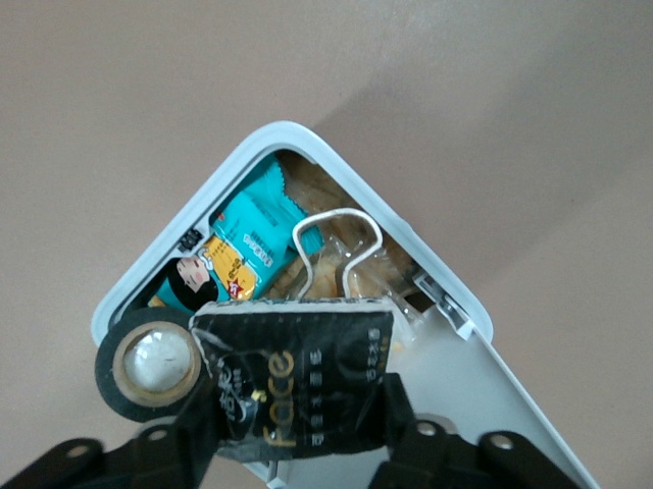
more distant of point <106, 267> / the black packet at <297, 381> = point <106, 267>
